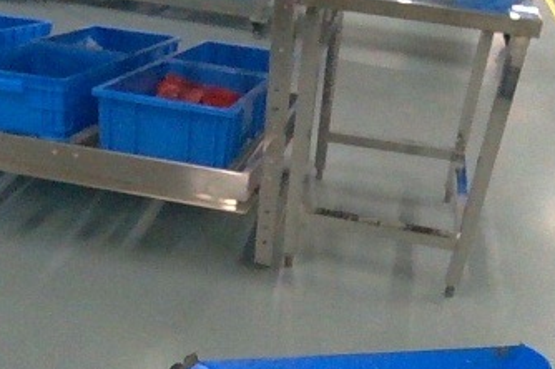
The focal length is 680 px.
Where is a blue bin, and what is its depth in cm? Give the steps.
Pixel: (147, 125)
Opposite edges: (97, 98), (255, 122)
Size in the image = √((255 - 97)² + (122 - 98)²) = 160 px
True size ≈ 39.7 cm
Distance = focal length · true size / size in the image = 680 · 39.7 / 160 = 168.7 cm
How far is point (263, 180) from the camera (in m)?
1.764
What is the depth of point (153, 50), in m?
2.204
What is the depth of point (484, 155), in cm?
165.4
